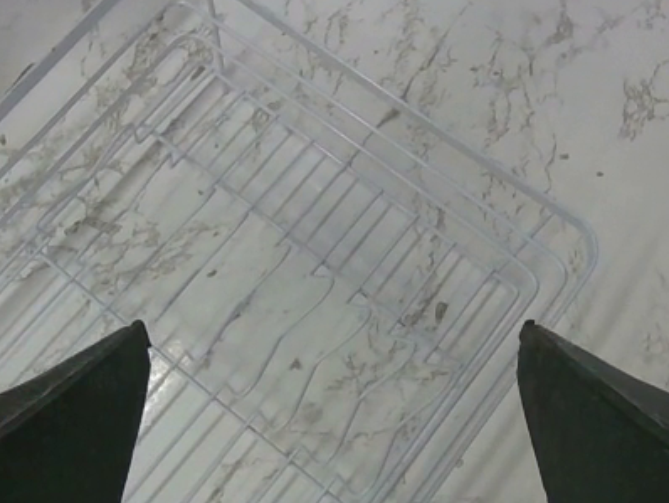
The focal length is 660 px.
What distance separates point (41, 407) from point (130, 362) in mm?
39

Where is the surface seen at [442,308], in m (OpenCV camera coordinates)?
(0.072, 0.038, 0.435)

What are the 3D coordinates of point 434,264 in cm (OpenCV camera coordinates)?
(6.7, 0.9, 44.2)

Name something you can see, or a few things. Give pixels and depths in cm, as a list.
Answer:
- rack (545,231): 44.8 cm

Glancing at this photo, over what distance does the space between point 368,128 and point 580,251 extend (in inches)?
6.70

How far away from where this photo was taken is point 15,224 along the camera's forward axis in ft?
1.516

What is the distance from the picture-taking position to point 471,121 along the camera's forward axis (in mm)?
473

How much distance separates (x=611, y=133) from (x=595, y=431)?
0.411 meters

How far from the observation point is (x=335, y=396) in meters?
0.421

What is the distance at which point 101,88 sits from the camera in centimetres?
49.1

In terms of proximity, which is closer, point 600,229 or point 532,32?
point 600,229

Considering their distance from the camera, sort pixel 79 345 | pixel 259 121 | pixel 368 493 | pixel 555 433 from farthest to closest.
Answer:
pixel 259 121 → pixel 79 345 → pixel 368 493 → pixel 555 433

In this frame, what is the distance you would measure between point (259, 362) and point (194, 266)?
80 mm

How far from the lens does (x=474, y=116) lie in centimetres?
47.4

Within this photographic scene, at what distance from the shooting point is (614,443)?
0.318 ft

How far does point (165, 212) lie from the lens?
461 mm

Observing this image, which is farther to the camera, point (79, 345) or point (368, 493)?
point (79, 345)

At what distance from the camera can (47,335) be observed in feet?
1.438
